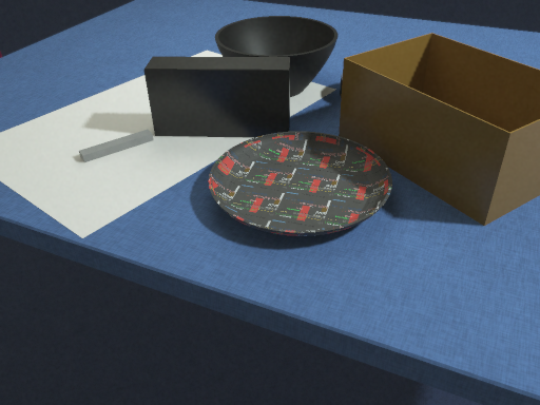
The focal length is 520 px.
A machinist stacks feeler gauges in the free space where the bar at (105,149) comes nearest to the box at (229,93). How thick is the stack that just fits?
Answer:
6 mm
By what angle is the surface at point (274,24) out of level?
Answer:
71 deg
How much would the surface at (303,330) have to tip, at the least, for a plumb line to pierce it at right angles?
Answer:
90 deg
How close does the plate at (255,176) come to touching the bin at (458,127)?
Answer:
17 mm
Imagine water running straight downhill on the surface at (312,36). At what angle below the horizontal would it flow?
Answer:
65 deg
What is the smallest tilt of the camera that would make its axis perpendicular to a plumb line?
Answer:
36 deg
